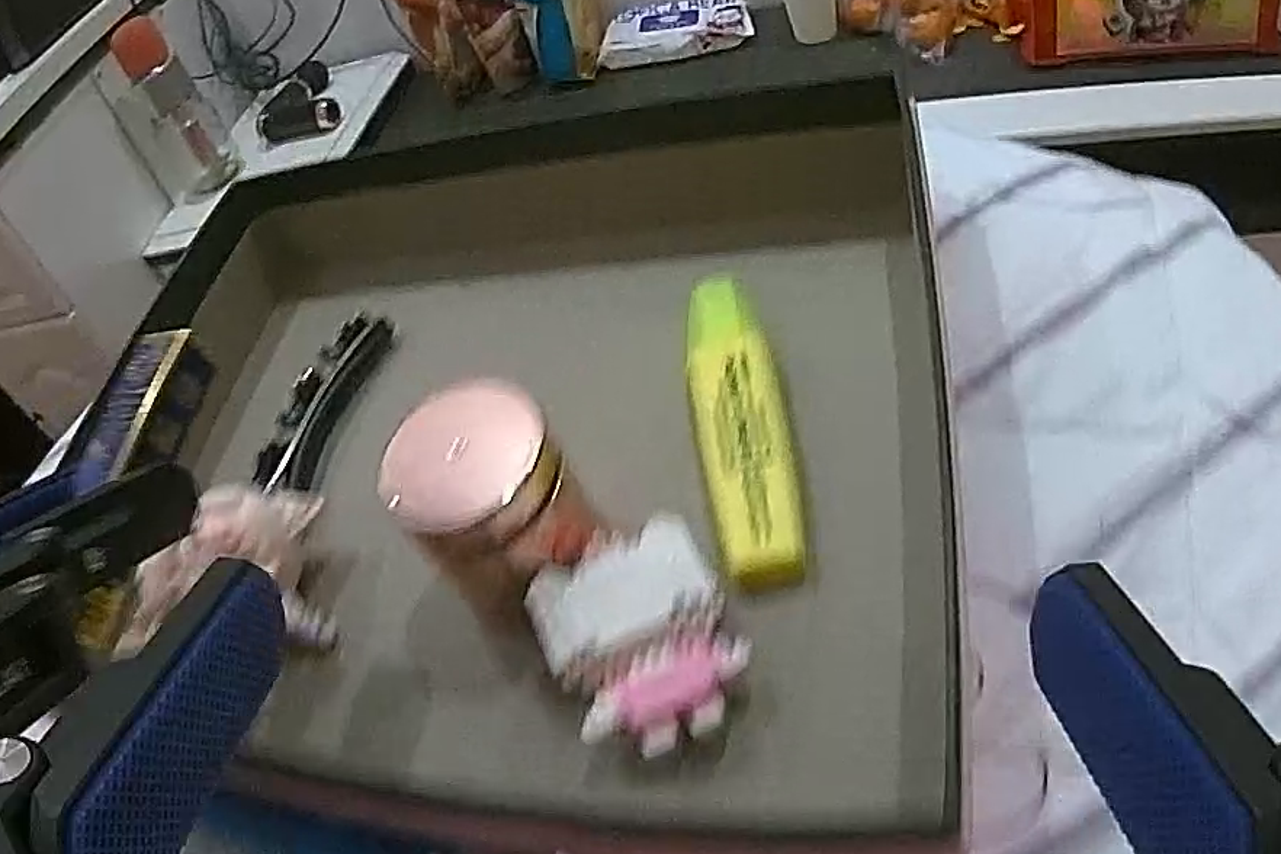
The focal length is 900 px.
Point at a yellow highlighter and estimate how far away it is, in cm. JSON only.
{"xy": [728, 360], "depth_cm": 26.7}
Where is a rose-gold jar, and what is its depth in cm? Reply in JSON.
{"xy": [478, 485], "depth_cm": 21.0}
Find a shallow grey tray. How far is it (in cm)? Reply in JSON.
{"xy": [551, 275], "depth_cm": 34.5}
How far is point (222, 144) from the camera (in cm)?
112.0
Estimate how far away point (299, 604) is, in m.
0.248
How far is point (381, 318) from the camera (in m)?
0.333
